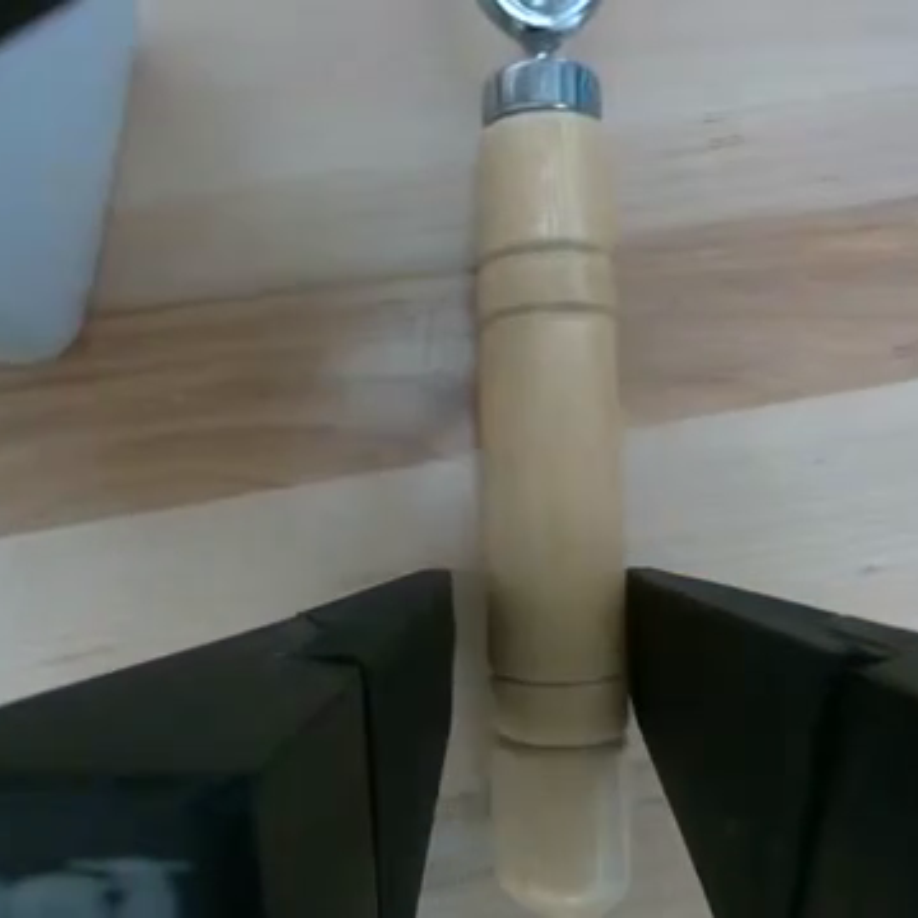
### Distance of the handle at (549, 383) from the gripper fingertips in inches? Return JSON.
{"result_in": 1.2}

